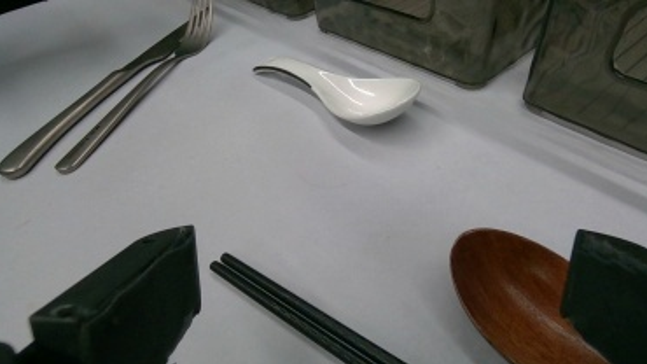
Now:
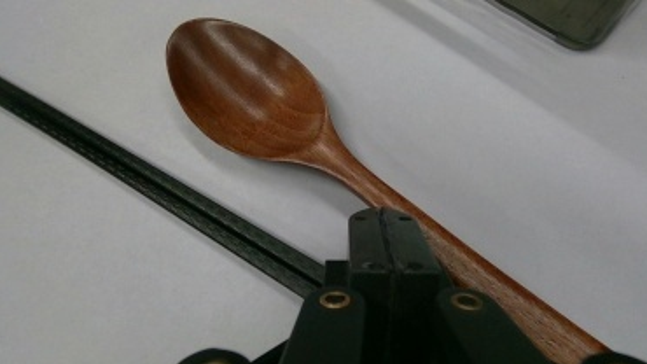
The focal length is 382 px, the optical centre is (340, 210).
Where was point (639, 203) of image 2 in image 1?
out of view
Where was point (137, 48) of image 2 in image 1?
[382, 244]
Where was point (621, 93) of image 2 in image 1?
out of view
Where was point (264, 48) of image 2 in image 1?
[544, 260]
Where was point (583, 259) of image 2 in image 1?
out of view
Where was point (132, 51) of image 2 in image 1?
[377, 247]
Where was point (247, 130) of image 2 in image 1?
[544, 352]
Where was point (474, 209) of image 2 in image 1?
out of view
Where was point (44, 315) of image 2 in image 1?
out of view
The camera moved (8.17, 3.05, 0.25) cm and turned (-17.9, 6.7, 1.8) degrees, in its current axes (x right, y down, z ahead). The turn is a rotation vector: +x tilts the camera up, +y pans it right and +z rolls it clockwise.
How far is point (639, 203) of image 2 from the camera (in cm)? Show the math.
In image 1: out of view, so can't triangulate
Depth ~ 11.8 cm
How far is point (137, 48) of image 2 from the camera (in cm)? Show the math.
In image 1: (382, 244)
Lens distortion: small
Corrected for the turn = (382, 244) rotated by (17.9, -6.7, -1.8) degrees = (336, 122)
Shift in x = 336 - 137 = 199 px
Pixels from centre = 336 - 340 = -4 px
Depth = (focal length * move right - pixels from centre * move ahead) / shift = (382 * 8.17 - (-4) * 0.25) / 199 = (3120.94 - (-1)) / 199 = 3121.94 / 199 = 15.7 cm
